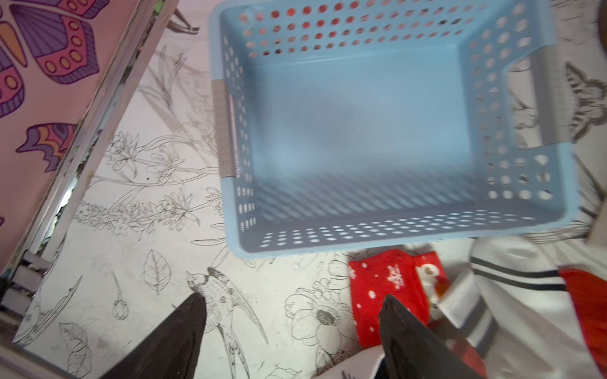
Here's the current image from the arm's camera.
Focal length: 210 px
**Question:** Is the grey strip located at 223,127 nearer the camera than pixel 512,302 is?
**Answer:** yes

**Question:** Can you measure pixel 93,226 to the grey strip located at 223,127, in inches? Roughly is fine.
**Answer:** Looks like 9 in.

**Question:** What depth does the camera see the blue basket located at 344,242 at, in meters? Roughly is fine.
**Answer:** Roughly 0.18 m from the viewpoint.

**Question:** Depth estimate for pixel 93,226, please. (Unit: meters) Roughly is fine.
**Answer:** It's roughly 0.26 m from the lens.

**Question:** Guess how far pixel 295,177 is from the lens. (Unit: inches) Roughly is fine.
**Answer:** Roughly 10 in.

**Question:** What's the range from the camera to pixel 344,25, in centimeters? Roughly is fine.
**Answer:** 22 cm, roughly.

